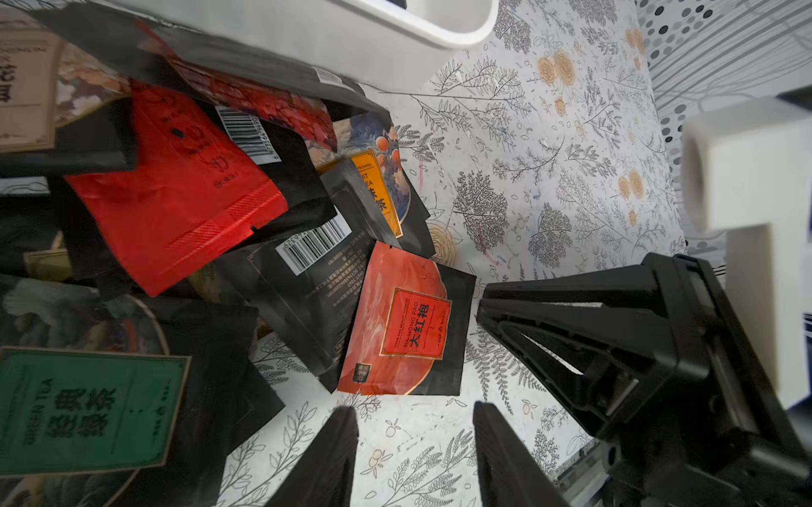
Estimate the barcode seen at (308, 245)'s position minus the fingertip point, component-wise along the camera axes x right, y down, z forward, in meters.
-0.050, -0.055, 0.046
